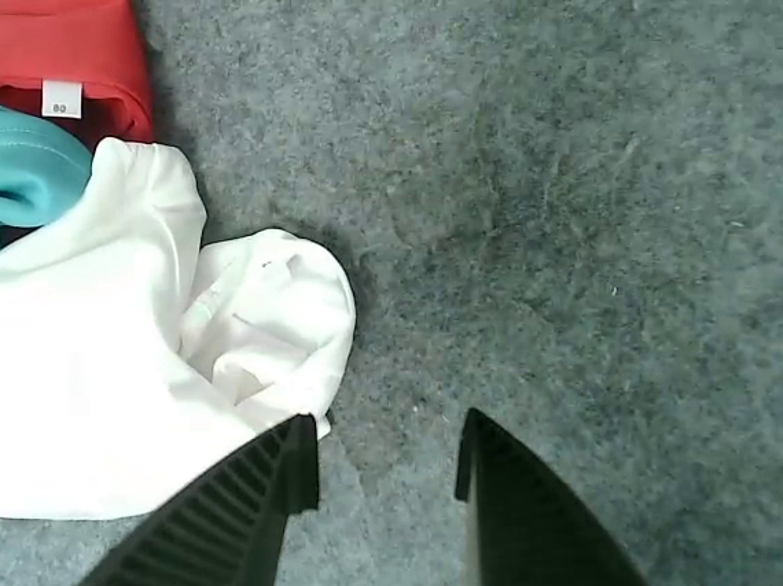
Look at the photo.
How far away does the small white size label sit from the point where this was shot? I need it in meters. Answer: 0.22
